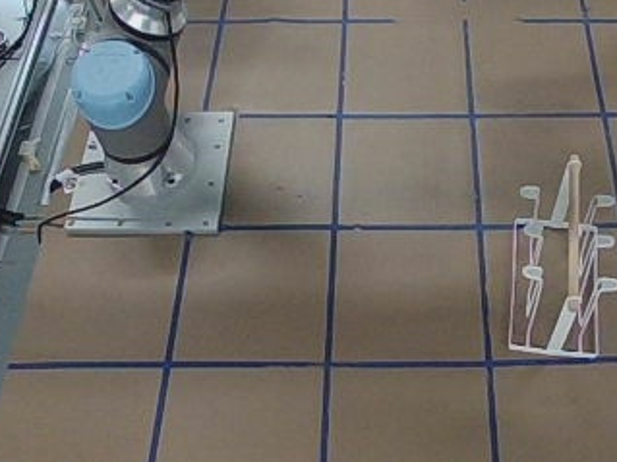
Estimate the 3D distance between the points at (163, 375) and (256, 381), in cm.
13.9
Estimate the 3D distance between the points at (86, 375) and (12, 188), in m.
1.401
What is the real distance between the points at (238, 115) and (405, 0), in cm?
43.0
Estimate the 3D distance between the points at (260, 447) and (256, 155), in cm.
51.8
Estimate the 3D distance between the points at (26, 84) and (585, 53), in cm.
176.8
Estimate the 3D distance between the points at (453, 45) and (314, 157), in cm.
37.3
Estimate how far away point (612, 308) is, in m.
1.104
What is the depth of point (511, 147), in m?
1.261
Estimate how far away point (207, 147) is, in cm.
124.1
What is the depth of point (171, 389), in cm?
104.4
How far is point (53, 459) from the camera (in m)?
0.996
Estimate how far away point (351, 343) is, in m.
1.080
